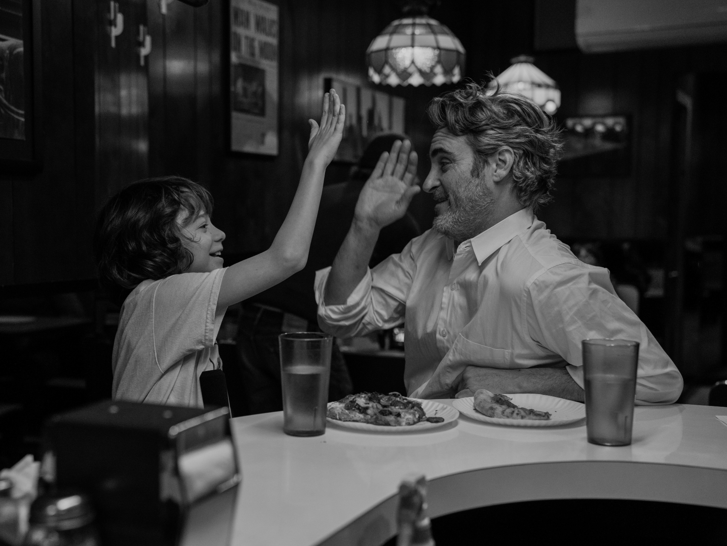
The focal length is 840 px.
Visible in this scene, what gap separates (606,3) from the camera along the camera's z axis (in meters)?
5.67

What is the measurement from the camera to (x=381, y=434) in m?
1.30

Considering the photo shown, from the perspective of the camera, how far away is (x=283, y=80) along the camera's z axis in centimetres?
446

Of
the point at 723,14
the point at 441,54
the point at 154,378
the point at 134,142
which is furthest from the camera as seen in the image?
the point at 723,14

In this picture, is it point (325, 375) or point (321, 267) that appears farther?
point (321, 267)

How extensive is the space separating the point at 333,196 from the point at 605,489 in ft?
7.57

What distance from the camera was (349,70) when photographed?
520 centimetres

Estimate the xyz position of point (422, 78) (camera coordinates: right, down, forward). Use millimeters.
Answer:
(283, -934, 4069)

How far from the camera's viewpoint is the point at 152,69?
11.1 ft

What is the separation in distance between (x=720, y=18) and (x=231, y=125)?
3254mm

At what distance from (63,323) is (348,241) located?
1.40 meters

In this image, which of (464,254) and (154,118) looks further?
(154,118)

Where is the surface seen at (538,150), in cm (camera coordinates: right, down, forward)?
(43, -30, 206)

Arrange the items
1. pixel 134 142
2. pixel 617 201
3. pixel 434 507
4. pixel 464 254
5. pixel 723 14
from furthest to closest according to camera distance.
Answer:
pixel 617 201 → pixel 723 14 → pixel 134 142 → pixel 464 254 → pixel 434 507

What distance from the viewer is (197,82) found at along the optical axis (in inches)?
147

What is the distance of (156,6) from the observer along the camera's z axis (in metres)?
3.37

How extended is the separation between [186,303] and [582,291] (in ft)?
2.62

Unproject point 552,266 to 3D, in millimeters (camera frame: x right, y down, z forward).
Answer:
(406, -14, 1817)

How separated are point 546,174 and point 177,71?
2.01 m

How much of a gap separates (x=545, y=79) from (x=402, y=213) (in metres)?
4.08

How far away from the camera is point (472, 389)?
1725 millimetres

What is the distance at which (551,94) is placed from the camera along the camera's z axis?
5783 millimetres

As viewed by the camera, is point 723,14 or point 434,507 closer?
point 434,507
